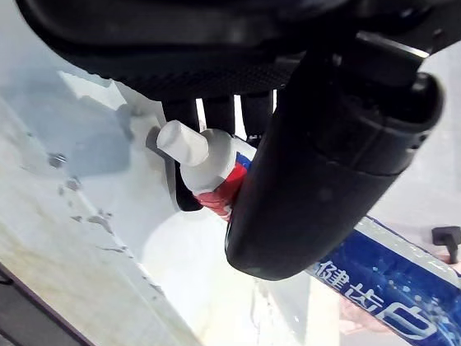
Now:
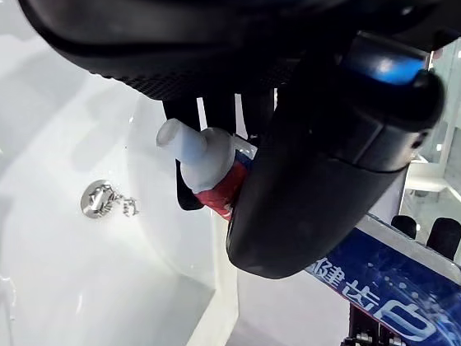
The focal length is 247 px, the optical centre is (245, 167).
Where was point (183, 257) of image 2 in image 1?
hidden
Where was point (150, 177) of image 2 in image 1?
hidden
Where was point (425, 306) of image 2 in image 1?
moved
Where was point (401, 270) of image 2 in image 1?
moved
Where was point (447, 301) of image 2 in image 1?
moved
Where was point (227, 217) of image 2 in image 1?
on the gripper
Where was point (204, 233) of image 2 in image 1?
hidden
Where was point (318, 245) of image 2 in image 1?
on the gripper
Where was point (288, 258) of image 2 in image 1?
on the gripper
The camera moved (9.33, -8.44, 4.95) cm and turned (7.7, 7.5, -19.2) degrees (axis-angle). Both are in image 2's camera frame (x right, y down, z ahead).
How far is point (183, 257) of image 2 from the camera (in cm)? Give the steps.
Same point in image 1: hidden, so can't triangulate
Depth ≈ 46.3 cm
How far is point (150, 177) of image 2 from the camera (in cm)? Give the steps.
Same point in image 1: hidden, so can't triangulate
Depth ≈ 41.5 cm
